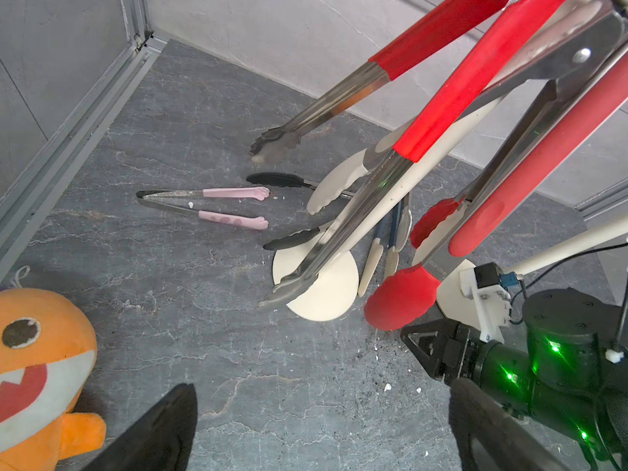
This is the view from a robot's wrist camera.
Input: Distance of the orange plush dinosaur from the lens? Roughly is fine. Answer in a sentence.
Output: From the viewpoint of this photo, the orange plush dinosaur is 22 cm away.
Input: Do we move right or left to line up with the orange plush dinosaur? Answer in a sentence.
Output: The side of the gripper that the orange plush dinosaur is on is the left.
